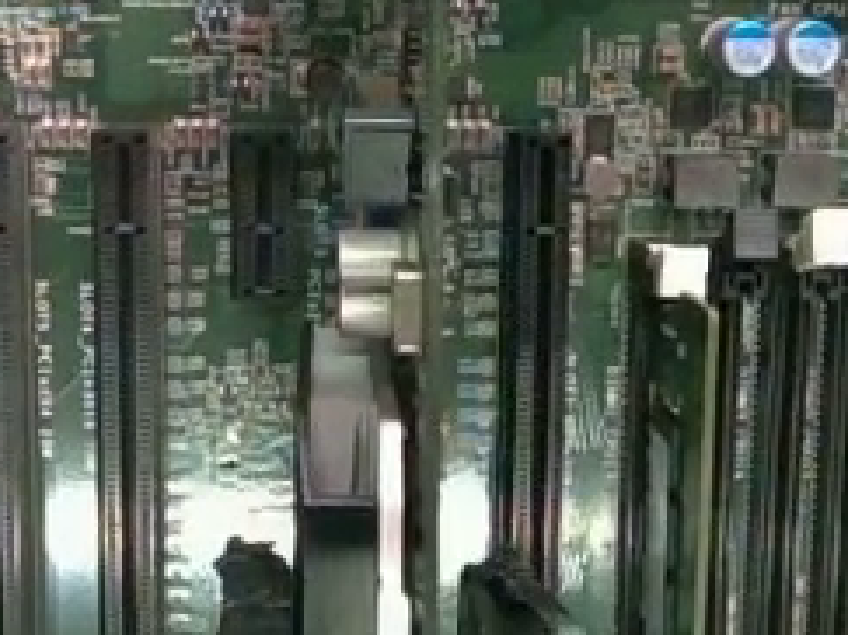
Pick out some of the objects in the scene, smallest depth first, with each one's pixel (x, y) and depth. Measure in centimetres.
silver cylindrical capacitor: [738, 47]; 20.0 cm
black PCIe slot: [535, 165]; 20.4 cm

